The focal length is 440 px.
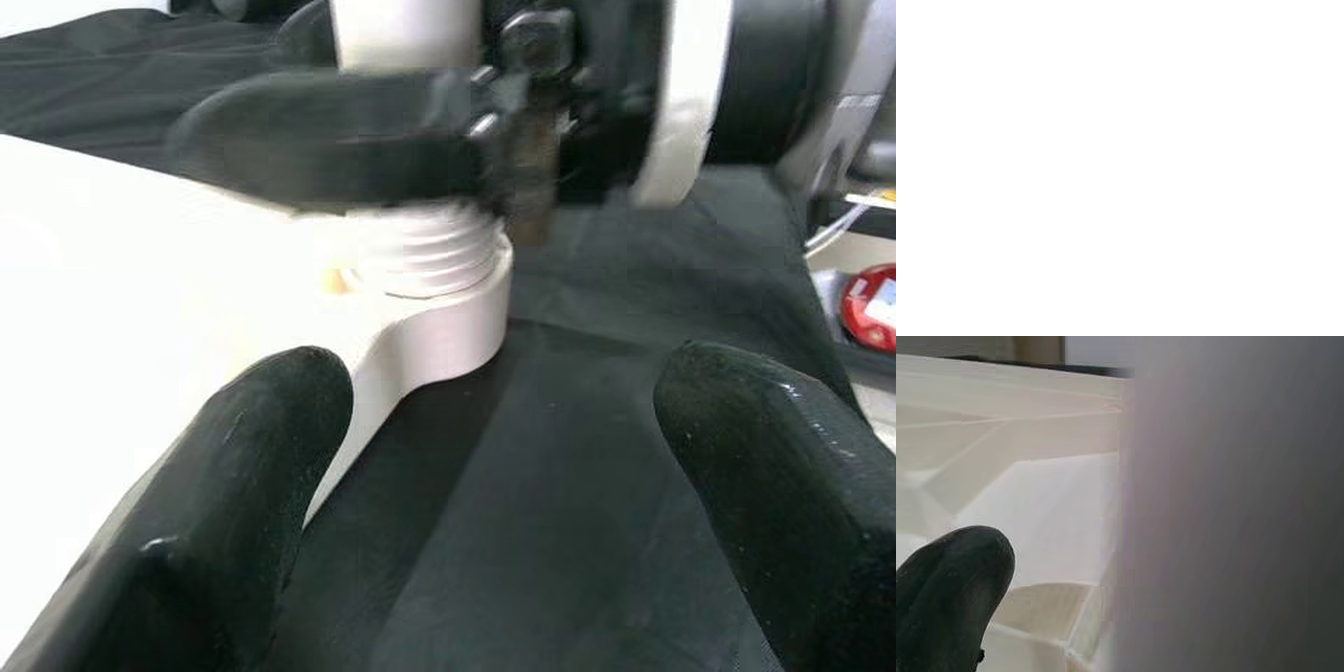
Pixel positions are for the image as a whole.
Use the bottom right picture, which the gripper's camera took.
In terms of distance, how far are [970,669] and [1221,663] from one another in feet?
0.138

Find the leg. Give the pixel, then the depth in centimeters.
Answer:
(1284, 501), 5.9 centimeters

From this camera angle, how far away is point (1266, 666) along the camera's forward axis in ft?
0.223

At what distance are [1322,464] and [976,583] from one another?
0.060 meters

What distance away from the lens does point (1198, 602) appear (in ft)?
0.236

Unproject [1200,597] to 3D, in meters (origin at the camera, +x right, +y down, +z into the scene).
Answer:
(0.013, 0.015, 0.071)

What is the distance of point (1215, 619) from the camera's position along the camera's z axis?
71 mm

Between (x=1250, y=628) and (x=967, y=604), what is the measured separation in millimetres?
47

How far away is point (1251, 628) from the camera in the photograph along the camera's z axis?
0.068 meters

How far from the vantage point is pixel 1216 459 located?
0.066 meters

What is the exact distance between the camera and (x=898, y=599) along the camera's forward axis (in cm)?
6.5

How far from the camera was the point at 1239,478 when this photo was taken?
0.062 meters

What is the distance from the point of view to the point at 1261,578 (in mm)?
64

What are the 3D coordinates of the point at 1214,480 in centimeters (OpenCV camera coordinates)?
(1.4, -0.3, 6.5)
